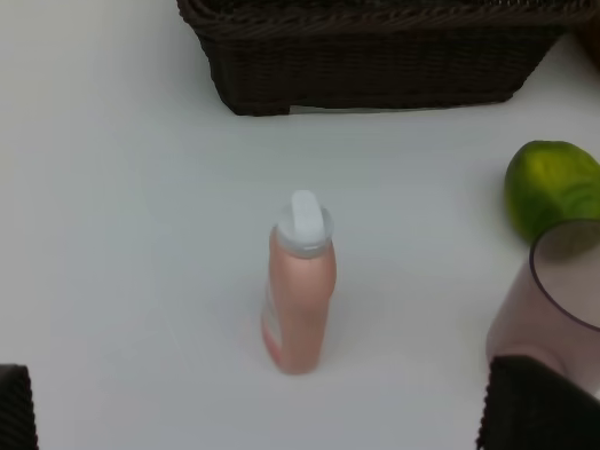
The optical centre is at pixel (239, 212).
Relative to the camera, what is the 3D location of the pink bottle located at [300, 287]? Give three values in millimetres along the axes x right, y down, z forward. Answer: (30, 37, 341)
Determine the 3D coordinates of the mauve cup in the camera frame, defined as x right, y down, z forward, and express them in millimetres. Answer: (147, 51, 334)
